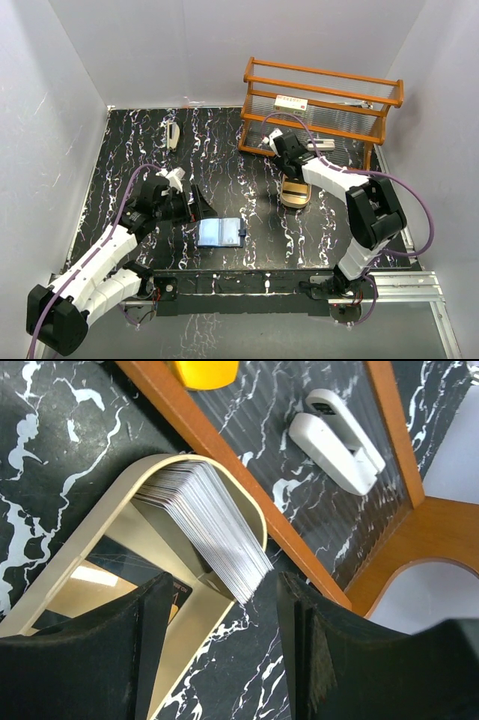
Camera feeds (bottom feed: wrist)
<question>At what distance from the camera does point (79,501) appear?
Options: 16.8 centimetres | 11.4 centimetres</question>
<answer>16.8 centimetres</answer>
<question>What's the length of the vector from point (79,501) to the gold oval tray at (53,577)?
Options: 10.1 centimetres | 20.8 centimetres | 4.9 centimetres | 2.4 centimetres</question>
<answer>4.9 centimetres</answer>
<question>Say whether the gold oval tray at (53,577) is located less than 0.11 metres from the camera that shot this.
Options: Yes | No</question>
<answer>No</answer>
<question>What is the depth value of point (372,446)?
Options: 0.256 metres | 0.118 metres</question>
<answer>0.256 metres</answer>
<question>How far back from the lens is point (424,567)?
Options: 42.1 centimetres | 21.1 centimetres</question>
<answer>42.1 centimetres</answer>
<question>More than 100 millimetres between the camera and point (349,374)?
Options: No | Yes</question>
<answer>Yes</answer>
